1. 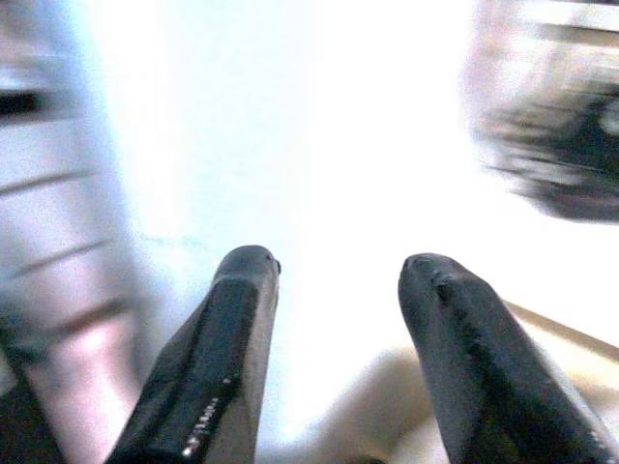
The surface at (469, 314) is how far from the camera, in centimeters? 6.7cm
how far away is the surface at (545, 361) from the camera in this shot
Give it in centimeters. 6.1cm
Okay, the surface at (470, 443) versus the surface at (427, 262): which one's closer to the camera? the surface at (470, 443)
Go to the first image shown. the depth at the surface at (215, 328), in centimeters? 6.4cm
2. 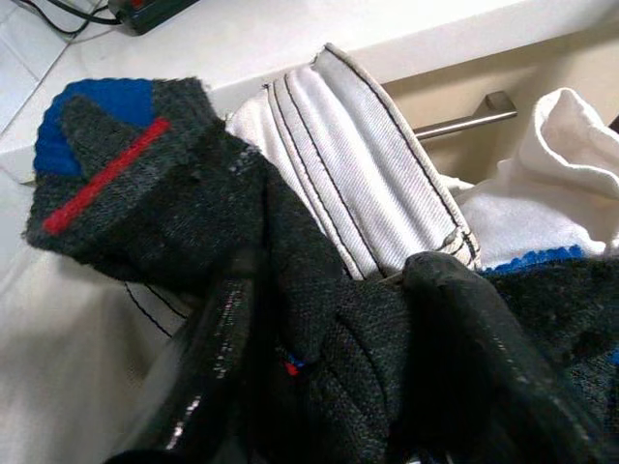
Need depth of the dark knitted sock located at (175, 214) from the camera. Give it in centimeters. 9.2cm
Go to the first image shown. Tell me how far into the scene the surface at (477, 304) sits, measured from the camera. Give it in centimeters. 6.9cm
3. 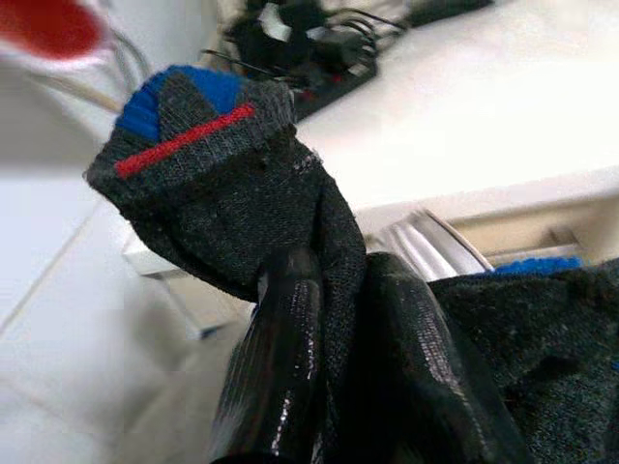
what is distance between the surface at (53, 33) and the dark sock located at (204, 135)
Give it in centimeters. 18.7cm
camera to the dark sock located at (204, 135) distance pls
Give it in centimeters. 9.5cm
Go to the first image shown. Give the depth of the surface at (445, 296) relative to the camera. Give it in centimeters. 7.5cm
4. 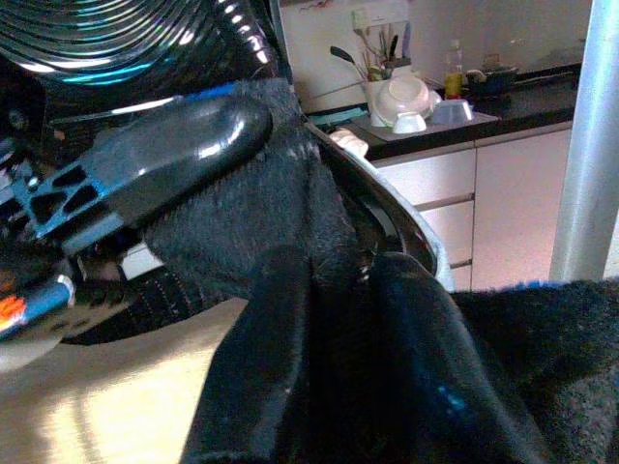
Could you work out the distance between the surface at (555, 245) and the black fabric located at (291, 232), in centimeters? 21.8cm
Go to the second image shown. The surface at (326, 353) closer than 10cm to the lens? yes
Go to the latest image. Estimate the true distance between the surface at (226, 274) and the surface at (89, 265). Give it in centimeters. 5.1cm
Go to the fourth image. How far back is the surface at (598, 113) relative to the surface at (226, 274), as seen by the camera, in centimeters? 9.7cm
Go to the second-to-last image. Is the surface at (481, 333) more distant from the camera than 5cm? yes
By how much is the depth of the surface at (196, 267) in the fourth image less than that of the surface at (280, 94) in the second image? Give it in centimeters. 2.2cm
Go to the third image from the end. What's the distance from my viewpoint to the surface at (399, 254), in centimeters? 10.2cm
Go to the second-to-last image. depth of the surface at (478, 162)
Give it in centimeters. 35.1cm
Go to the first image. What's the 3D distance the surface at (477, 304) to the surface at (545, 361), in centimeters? 1.3cm
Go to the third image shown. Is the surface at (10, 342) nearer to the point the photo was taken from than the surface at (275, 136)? no
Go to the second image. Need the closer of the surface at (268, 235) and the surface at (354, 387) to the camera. the surface at (354, 387)
